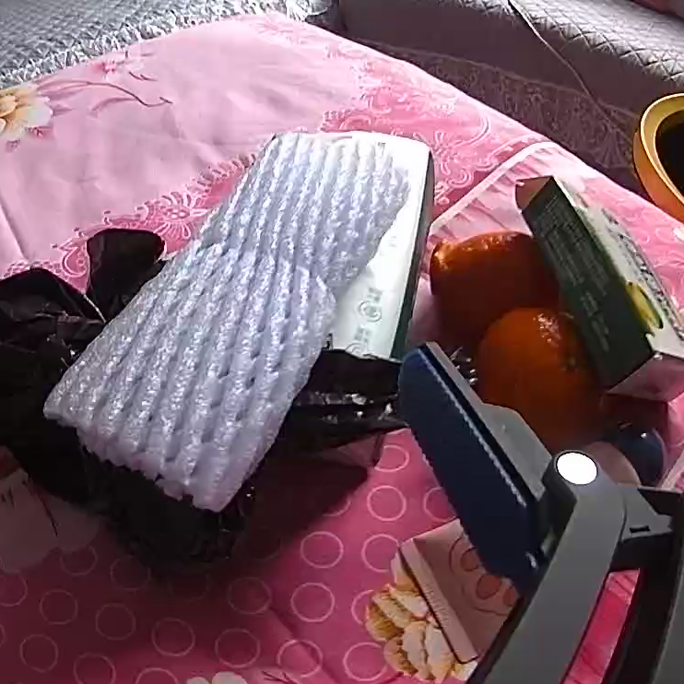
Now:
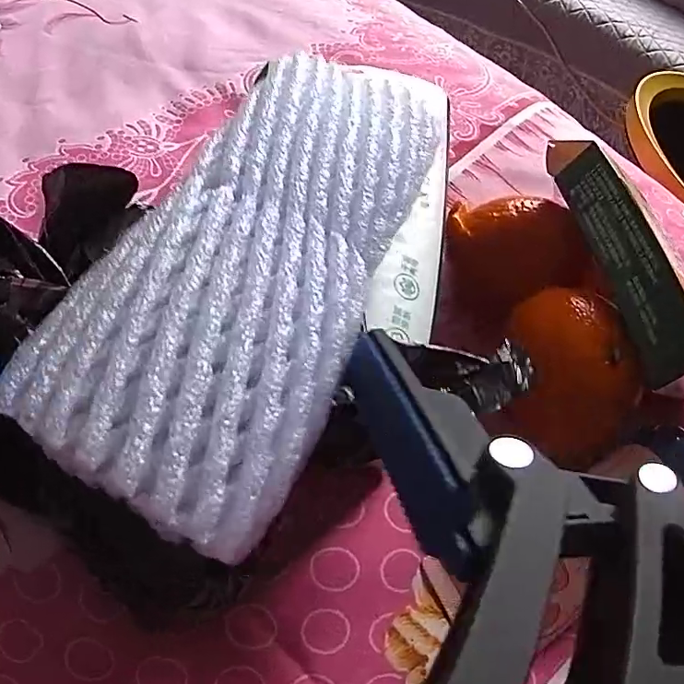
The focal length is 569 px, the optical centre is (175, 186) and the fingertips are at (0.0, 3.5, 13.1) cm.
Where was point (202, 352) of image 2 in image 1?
[187, 354]
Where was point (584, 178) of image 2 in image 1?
[545, 209]
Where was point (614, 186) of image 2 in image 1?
[568, 214]
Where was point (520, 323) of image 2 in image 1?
[491, 340]
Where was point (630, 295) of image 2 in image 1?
[584, 308]
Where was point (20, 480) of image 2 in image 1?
[71, 474]
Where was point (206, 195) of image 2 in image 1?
[201, 252]
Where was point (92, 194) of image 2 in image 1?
[125, 254]
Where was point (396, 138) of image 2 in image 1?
[359, 190]
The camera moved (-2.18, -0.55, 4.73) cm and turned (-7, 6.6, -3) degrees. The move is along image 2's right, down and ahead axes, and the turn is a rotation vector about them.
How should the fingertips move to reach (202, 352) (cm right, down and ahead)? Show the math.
In image 1: (187, 354)
Lens distortion: small
Corrected for the turn = (187, 354) rotated by (7, -6.6, 3) degrees = (115, 280)
Shift in x = 115 - 202 = -87 px
Pixels from centre = 115 - 175 = -60 px
Depth = (focal length × move right - pixels from centre × move ahead) / shift = (569 × (-2.18) - (-60) × 4.73) / (-87) = (-1240.42 - (-283.8)) / (-87) = -956.62 / (-87) = 11.0 cm
Right of the camera = (x - centre x) × depth / focal length = (202 - 175) × 11.0 / 569 = 0.5 cm
Down from the camera = (y - centre y) × depth / focal length = (352 - 186) × 11.0 / 569 = 3.2 cm
From the fingertips = (right, down, depth) - fingertips = (0.5, 3.2, 11.0) - (0.0, 3.5, 13.1) = (0.5, -0.3, -2.1) cm
Would the fingertips close on that exact spot? yes
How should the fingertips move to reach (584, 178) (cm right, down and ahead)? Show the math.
In image 1: (545, 209)
Lens distortion: too large to triangulate
Estimated depth ≈ 17.3 cm
Right of the camera ≈ 15.4 cm
Down from the camera ≈ -0.3 cm
From the fingertips = (right, down, depth) - fingertips = (15.4, -0.3, 17.3) - (0.0, 3.5, 13.1) = (15.4, -3.8, 4.2) cm
Would the fingertips close on that exact spot? no
